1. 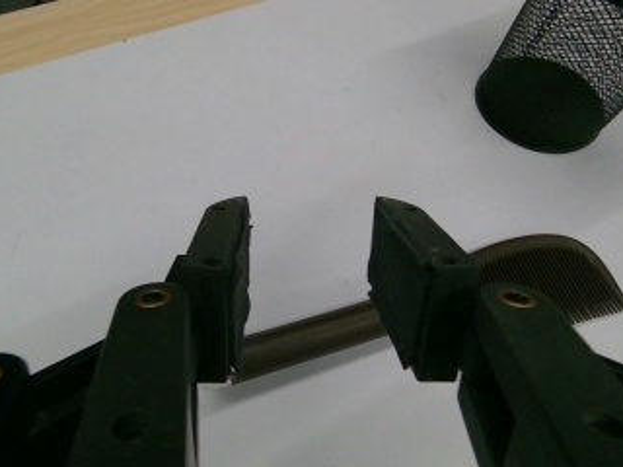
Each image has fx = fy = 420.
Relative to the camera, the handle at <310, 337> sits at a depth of 19.2 cm.
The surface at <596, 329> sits 22.6 cm from the camera.
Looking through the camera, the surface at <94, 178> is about 24.0 cm away.
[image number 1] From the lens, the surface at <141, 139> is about 25.6 cm away.
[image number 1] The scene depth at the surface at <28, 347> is 19.3 cm.
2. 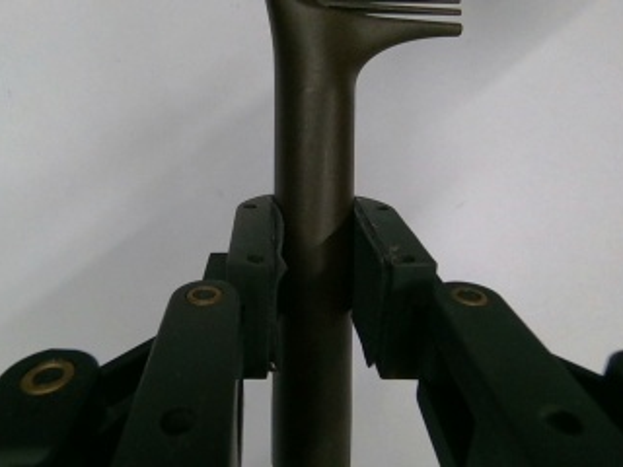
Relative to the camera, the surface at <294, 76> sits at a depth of 8.1 cm.
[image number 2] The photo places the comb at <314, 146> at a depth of 8.2 cm.
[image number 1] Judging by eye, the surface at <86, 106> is 26.4 cm from the camera.
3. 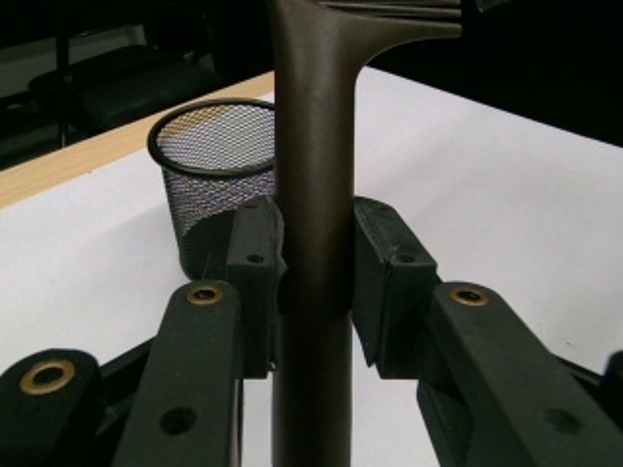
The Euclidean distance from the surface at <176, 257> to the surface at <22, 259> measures 11.1 cm.
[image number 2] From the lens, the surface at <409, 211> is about 19.7 cm away.
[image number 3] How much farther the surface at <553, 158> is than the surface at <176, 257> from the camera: 11.7 cm.
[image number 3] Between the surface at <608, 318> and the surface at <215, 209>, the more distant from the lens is the surface at <608, 318>.
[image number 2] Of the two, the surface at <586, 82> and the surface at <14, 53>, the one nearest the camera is the surface at <14, 53>.
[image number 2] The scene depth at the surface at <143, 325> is 16.8 cm.
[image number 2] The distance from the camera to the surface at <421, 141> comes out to 20.5 cm.
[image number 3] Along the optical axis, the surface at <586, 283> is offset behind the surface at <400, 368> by 21.4 cm.
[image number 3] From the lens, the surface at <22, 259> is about 29.1 cm away.
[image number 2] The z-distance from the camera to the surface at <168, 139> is 18.5 cm.
